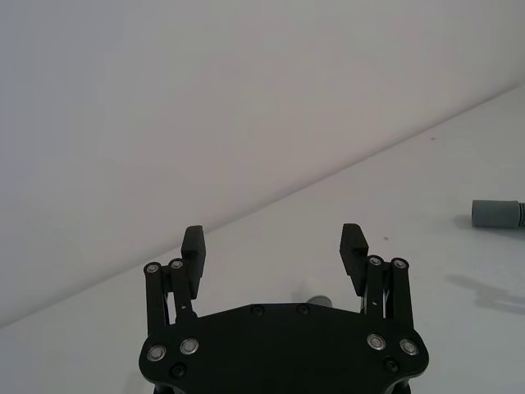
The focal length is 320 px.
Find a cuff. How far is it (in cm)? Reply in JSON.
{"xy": [496, 213], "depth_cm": 34.4}
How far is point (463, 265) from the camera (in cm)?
32.3
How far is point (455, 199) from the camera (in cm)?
41.4
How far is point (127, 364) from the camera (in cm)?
33.1
